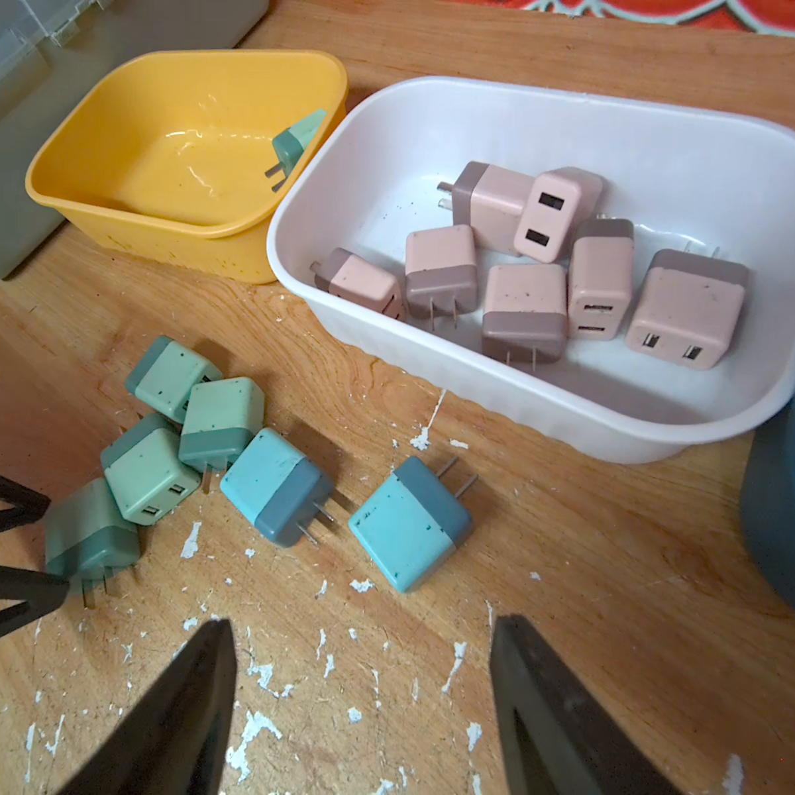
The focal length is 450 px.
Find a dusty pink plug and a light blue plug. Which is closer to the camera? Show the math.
Dusty pink plug: pixel (346, 274), depth: about 25.2 cm
Light blue plug: pixel (413, 523), depth: about 20.3 cm
Comparison: 20.3 < 25.2
Answer: light blue plug
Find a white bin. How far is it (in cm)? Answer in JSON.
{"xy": [717, 180], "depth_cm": 22.4}
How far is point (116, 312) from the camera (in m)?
0.35
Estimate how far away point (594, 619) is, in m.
0.19
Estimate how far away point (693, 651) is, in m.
0.18
